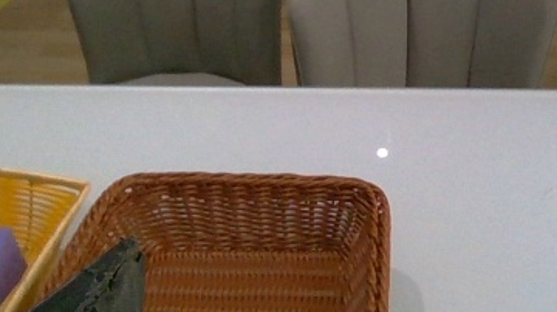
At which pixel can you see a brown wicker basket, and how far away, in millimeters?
(x=257, y=288), 508 mm
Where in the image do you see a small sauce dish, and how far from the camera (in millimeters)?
I don't see a small sauce dish.
